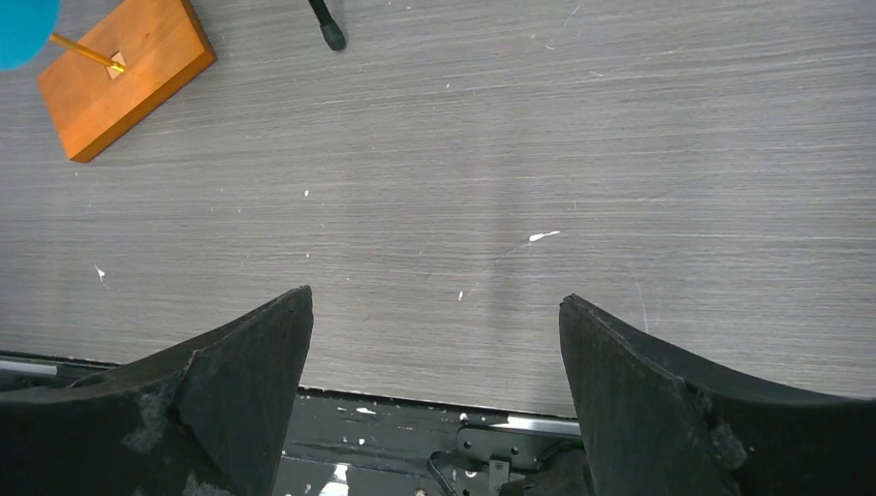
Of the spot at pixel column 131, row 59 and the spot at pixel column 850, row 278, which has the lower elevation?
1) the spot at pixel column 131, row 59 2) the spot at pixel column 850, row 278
2)
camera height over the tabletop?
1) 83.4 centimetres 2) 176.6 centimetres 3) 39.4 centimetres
3)
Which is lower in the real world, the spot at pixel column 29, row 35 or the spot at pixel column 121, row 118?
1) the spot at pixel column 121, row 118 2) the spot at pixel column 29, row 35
1)
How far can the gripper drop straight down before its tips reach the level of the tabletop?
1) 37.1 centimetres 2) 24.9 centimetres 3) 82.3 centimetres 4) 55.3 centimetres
2)
